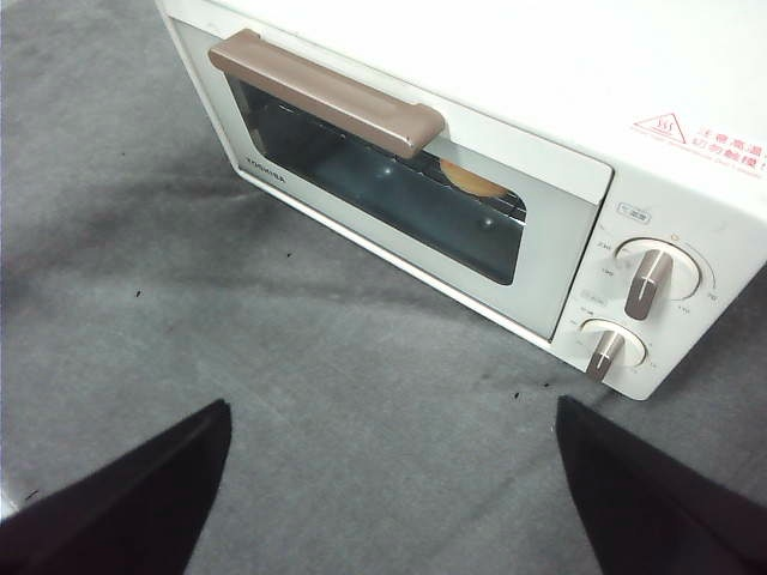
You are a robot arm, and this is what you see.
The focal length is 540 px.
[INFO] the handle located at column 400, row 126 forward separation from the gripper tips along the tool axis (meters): 0.155
